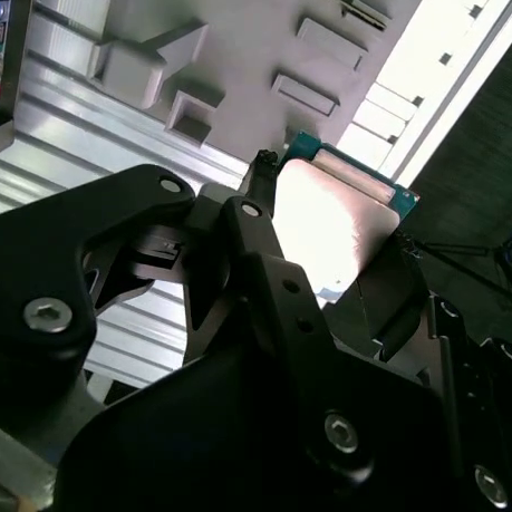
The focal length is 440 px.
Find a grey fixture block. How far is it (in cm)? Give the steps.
Location: (311, 32)
Edges: (300, 25), (361, 61)
Size in pixels = sqrt((361 - 300)^2 + (61 - 25)^2) = 71 px
Actual size ≈ 5.5 cm
Distance = focal length * actual size / size in pixels = 440 * 5.5 / 71 = 34.1 cm
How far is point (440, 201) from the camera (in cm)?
135.3
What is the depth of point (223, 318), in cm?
9.1
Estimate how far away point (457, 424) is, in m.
0.075
